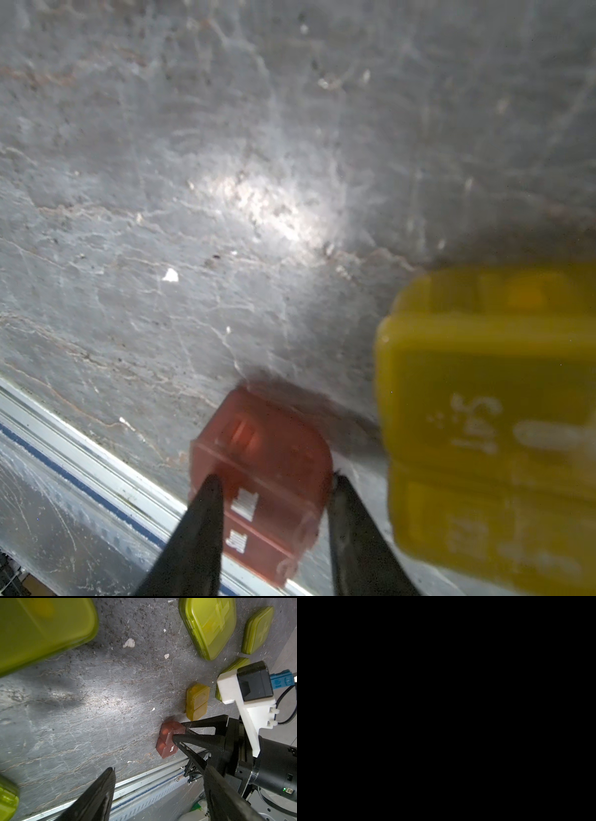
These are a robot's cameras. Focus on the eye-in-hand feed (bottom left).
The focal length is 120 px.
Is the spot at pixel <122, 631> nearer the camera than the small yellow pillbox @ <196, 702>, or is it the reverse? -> The spot at pixel <122, 631>.
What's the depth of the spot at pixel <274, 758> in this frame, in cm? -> Roughly 13.1 cm.
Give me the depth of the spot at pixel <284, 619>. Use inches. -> Roughly 12.4 in.
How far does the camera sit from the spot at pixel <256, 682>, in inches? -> Roughly 4.2 in.
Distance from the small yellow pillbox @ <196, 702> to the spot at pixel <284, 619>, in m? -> Roughly 0.406 m.
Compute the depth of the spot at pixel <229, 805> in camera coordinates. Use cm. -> Roughly 6.1 cm.
